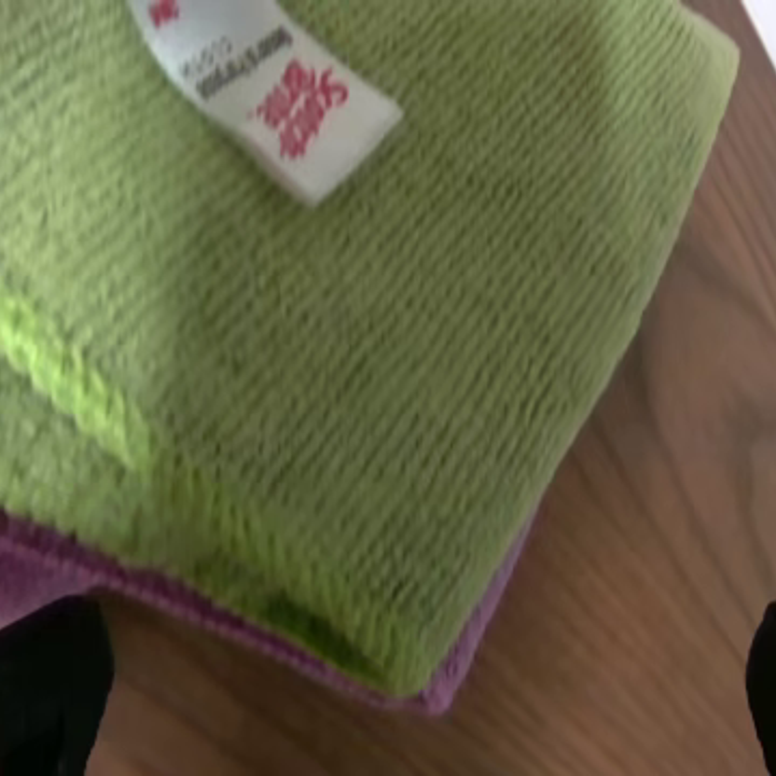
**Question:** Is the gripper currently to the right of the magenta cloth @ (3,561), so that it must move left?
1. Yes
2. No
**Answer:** 1.

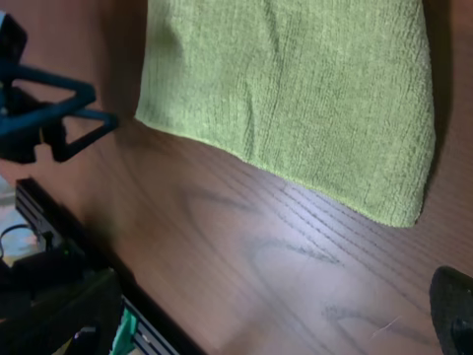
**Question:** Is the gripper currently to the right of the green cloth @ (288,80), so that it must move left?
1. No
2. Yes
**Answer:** 1.

